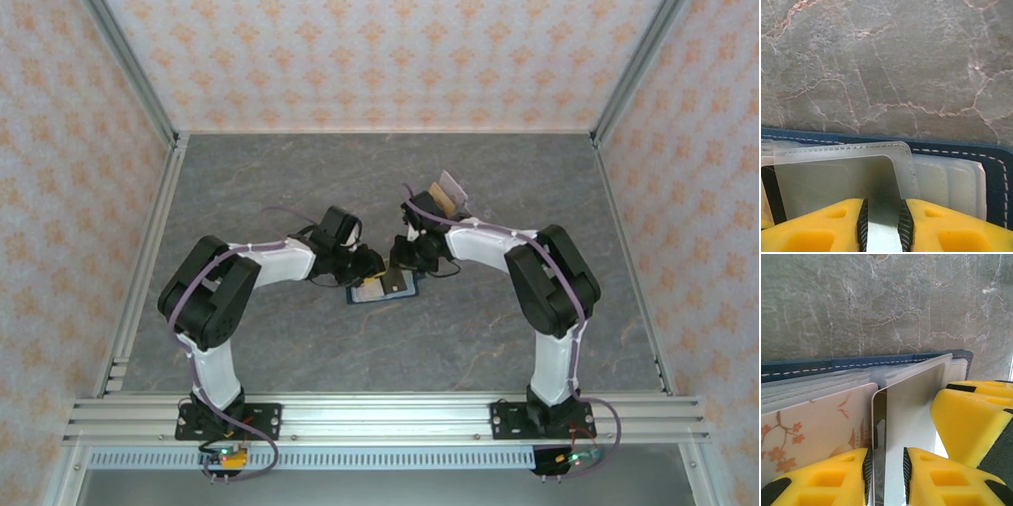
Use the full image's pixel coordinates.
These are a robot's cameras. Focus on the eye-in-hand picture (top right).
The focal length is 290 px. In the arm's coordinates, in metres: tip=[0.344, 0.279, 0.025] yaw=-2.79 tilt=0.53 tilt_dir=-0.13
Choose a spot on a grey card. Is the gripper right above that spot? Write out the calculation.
Grey card: at (841, 178)
Spot straight below the gripper: (889, 207)
Gap right in the picture: about -0.018 m
Gap up in the picture: about 0.007 m
Picture right, in the arm's axes = (cos(yaw), sin(yaw)) = (cos(-2.79), sin(-2.79)) = (-0.939, -0.344)
Picture up, in the arm's axes = (-sin(yaw), cos(yaw)) = (0.344, -0.939)
Move = gap right * picture right + gap up * picture up = -0.018 * (-0.939, -0.344) + 0.007 * (0.344, -0.939) = (0.019, 0.000) m
Goal = tip + move = (0.344, 0.279) + (0.019, 0.000) = (0.363, 0.279) m
Distance to move = sqrt(0.019^2 + 0.000^2) = 0.019 m
Lined up (within 0.02 m)? 0.019 < 0.02, so yes
